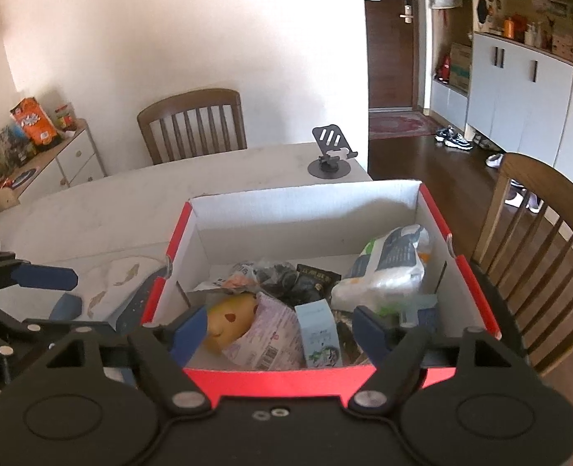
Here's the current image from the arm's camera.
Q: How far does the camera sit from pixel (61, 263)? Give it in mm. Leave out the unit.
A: 459
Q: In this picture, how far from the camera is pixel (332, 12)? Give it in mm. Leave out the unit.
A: 1000
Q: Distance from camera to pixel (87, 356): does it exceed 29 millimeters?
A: yes
